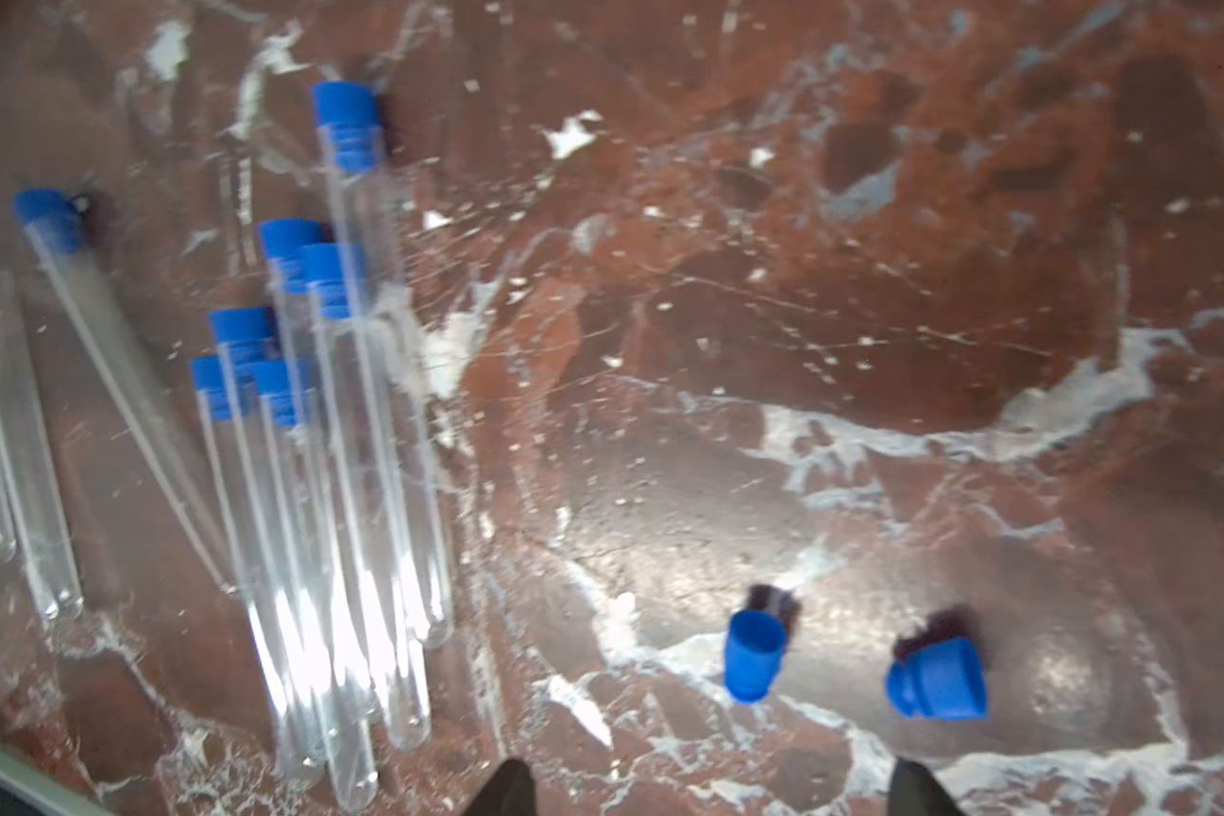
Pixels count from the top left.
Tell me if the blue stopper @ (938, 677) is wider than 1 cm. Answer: Yes.
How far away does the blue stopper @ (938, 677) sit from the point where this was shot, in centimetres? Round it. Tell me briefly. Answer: About 15 cm.
